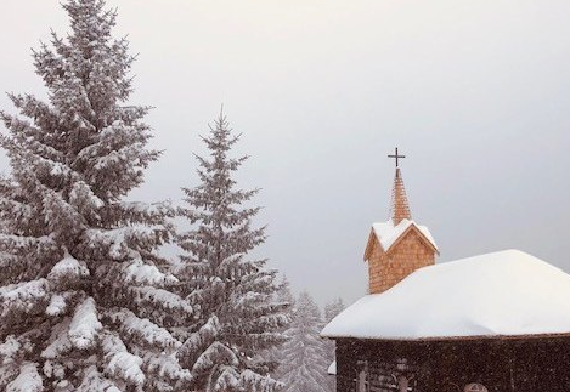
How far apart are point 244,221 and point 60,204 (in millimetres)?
11388

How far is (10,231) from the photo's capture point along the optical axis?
12.5m

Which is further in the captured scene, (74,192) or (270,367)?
(270,367)

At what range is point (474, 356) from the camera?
12417mm

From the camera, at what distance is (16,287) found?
1139cm

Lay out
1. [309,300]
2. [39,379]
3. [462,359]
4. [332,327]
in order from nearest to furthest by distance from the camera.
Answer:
[39,379]
[462,359]
[332,327]
[309,300]

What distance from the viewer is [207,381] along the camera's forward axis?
20.7 metres

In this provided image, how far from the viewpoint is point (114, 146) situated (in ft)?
42.5

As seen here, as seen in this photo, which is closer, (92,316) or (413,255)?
(92,316)

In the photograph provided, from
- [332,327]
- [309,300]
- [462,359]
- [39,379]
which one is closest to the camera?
[39,379]

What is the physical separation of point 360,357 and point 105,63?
45.0 ft

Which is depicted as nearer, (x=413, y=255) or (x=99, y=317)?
(x=99, y=317)

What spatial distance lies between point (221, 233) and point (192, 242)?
52.2 inches

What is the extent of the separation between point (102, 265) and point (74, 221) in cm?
135

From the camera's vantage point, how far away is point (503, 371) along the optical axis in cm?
1178

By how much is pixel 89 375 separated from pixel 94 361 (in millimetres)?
426

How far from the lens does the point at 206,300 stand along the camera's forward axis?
21.1 metres

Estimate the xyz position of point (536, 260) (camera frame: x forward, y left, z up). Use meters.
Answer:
(14.99, -8.28, -2.12)

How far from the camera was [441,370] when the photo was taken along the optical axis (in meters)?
12.9

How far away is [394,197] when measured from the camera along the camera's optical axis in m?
23.4

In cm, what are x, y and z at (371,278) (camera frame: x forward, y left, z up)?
(2286, -422, -404)

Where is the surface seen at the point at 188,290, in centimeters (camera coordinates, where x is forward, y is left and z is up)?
(2146, 423, -424)

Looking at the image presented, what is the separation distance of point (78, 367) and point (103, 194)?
14.2ft
